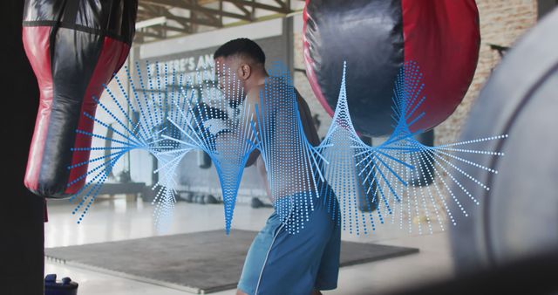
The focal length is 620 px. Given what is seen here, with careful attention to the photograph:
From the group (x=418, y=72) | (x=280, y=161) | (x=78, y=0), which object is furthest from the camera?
(x=280, y=161)

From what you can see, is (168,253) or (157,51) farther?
(157,51)

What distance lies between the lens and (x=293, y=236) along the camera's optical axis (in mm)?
2029

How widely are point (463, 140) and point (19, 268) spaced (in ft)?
6.15

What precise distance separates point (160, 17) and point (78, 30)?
881 centimetres

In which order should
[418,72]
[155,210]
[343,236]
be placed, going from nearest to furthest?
[418,72] < [343,236] < [155,210]

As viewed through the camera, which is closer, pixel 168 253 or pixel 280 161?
pixel 280 161

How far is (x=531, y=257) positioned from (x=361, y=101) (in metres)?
1.05

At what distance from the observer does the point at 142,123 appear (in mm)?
1649

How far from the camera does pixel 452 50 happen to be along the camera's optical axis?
131 centimetres

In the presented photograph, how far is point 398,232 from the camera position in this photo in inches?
272

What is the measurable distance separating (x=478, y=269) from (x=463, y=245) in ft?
0.74

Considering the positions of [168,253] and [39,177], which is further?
[168,253]

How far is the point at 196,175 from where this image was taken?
34.6 feet

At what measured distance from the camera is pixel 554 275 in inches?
9.4

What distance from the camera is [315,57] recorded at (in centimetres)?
138

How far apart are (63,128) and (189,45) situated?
905cm

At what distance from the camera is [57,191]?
164cm

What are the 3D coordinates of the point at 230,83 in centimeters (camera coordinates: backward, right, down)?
(-201, -16, -21)

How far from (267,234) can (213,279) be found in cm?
215

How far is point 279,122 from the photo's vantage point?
1.92 metres

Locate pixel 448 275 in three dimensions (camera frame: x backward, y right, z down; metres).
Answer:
(-0.24, 0.06, 0.05)

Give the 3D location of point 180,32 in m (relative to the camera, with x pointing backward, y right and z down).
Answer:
(-10.81, -1.72, -2.01)
